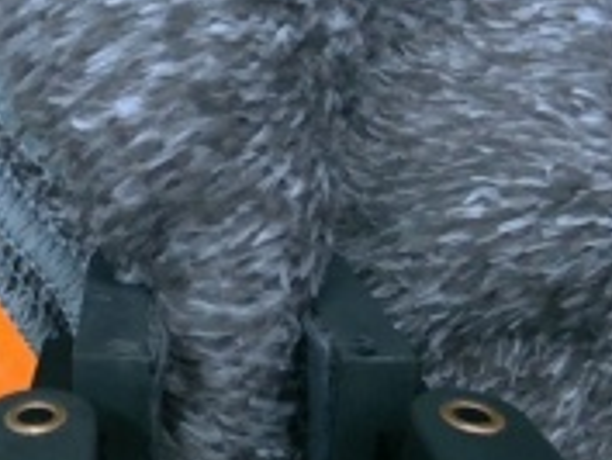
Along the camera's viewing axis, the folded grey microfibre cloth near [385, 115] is 13.1 cm out.
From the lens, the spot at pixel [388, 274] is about 11.4 cm away.
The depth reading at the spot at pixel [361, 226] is 11.9 cm.
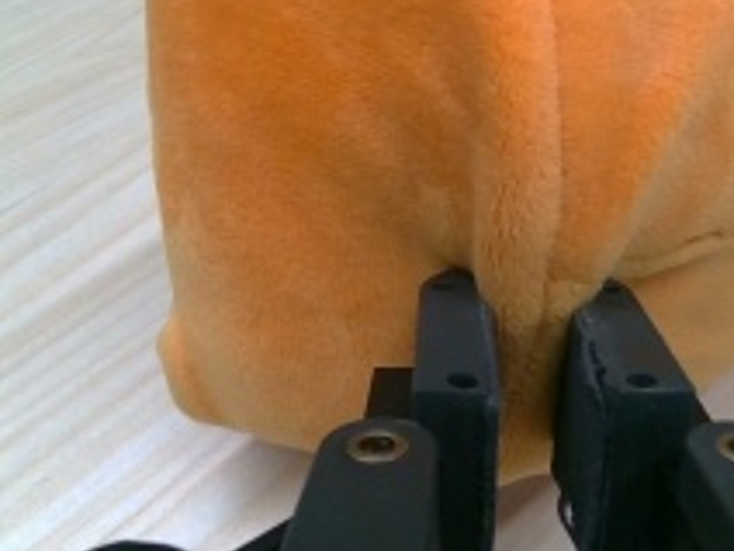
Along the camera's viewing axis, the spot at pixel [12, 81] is 26.5 cm out.
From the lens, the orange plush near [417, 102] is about 8.8 cm away.
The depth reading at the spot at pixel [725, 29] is 9.6 cm.
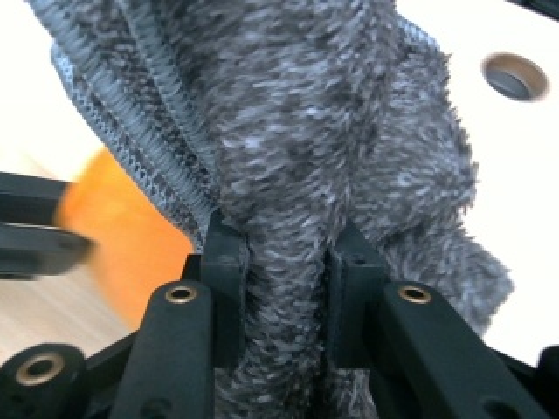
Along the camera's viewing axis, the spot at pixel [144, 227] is 12.2 cm out.
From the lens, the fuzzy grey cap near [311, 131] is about 7.3 cm away.
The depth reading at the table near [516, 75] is 32.2 cm.
